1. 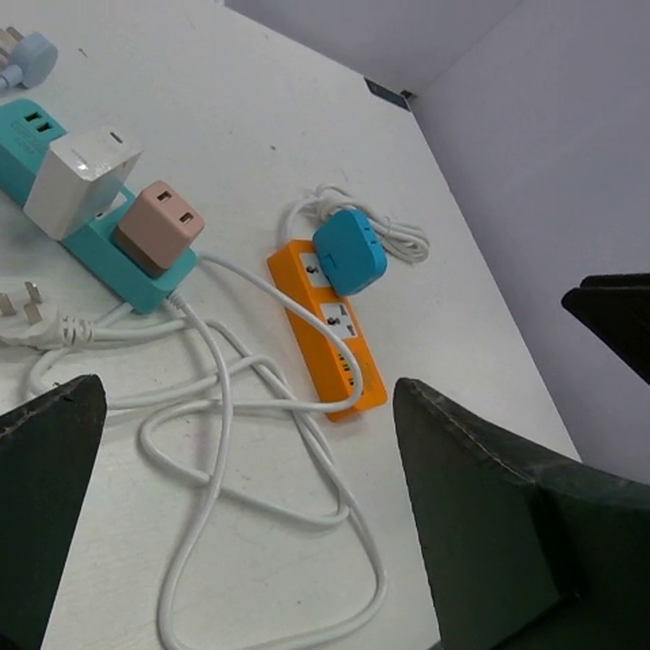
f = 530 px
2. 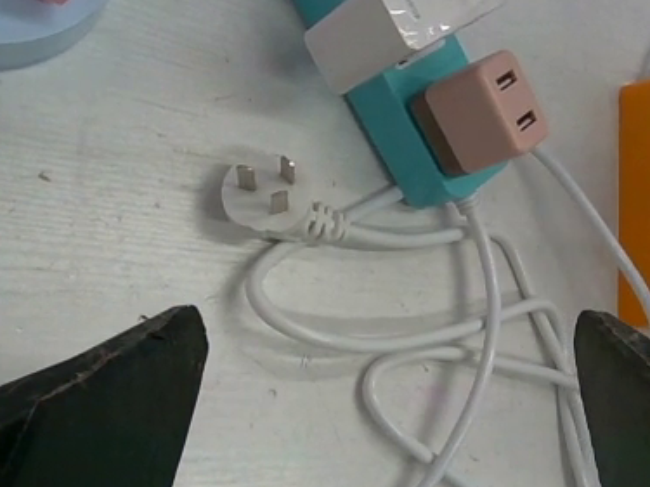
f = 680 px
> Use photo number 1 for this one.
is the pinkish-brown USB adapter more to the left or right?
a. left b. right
a
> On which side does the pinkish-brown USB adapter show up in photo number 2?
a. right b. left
a
